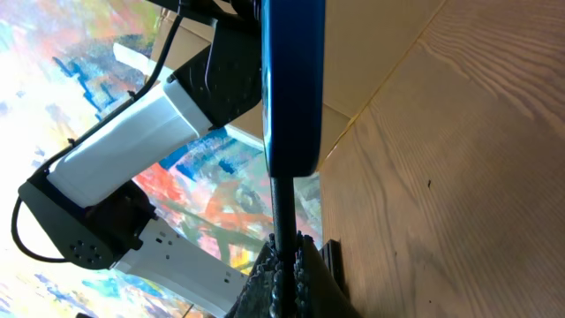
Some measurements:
Nearer to camera: point (432, 126), or point (91, 87)?
Point (432, 126)
Between point (429, 54) and point (483, 94), what's closest to the camera?
Point (483, 94)
how far away is point (300, 268) from the camera in this shot
Roughly is fine.
8 cm
Compute the depth of point (164, 197) in camera coordinates. Roughly is fine.
111 cm
Estimate how far point (91, 87) lies from point (432, 126) in the physical scene. Roughly is fine.
97 cm
What is the Euclidean distance between point (300, 268) and point (412, 123)? Roughly is fine.
55 cm
